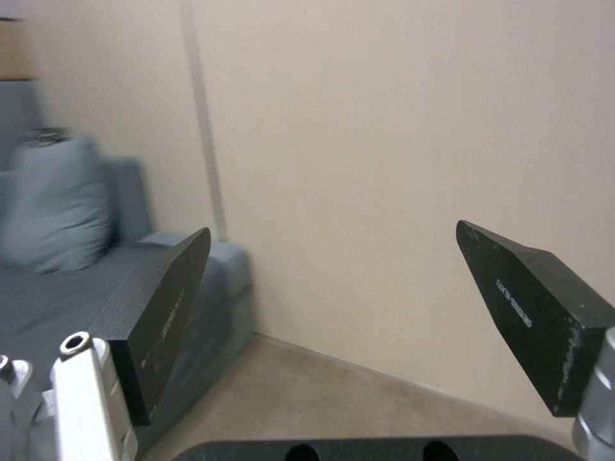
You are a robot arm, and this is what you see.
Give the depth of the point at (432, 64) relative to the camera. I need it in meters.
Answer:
0.591
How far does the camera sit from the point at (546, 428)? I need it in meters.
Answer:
0.756
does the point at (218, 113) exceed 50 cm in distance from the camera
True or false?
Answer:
True
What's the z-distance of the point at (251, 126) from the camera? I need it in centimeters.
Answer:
89.4
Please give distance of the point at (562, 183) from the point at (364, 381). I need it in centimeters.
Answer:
65.6
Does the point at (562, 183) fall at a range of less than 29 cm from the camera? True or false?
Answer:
False
